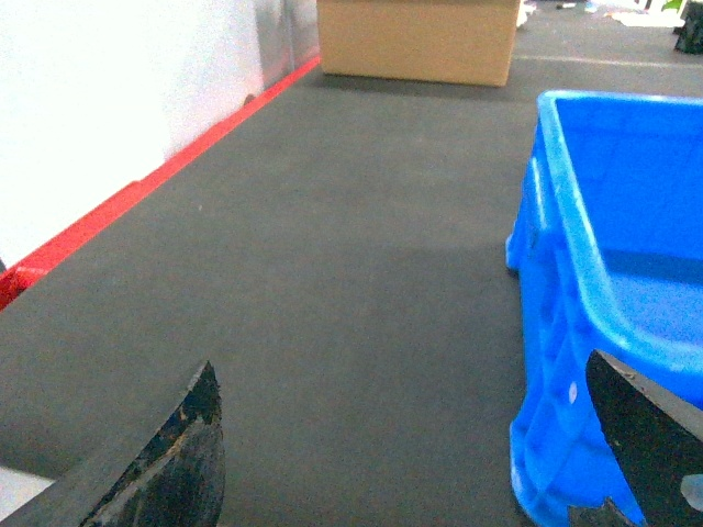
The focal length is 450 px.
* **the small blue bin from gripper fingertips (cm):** 14
